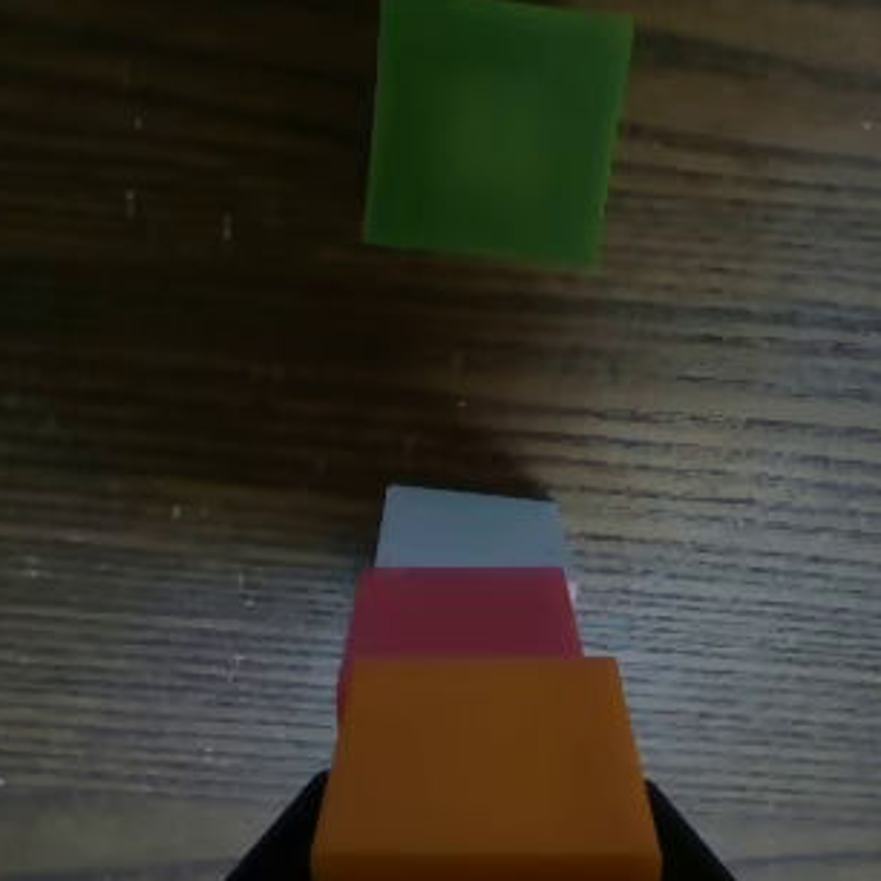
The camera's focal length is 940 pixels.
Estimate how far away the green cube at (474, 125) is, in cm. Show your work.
Physical size ≈ 2.6 cm
Opposite edges: (375, 113), (615, 144)
Size in the image = sqrt((615 - 375)^2 + (144 - 113)^2) = 242 px
Depth = focal length * physical size / size in the image = 940 * 2.6 / 242 = 10.1 cm
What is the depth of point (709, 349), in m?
0.134
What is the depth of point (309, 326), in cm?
13.1
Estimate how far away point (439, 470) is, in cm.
13.9
